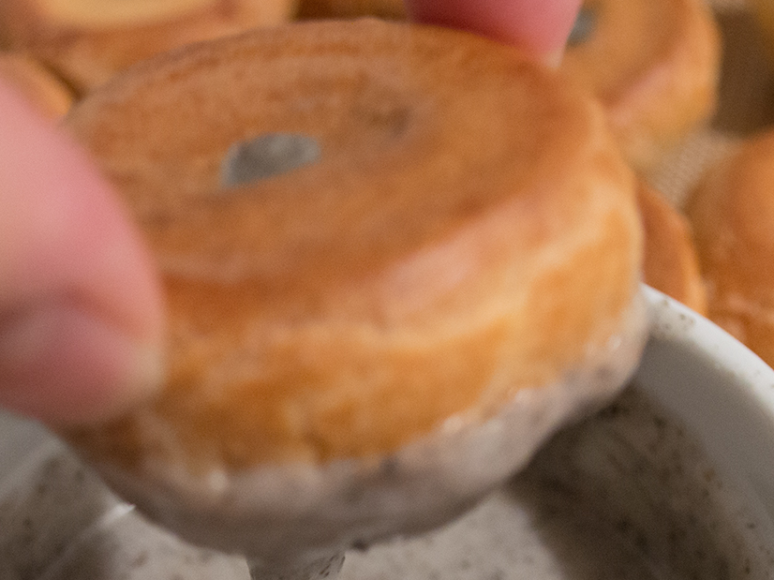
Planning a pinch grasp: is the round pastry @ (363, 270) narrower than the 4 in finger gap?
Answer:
Yes
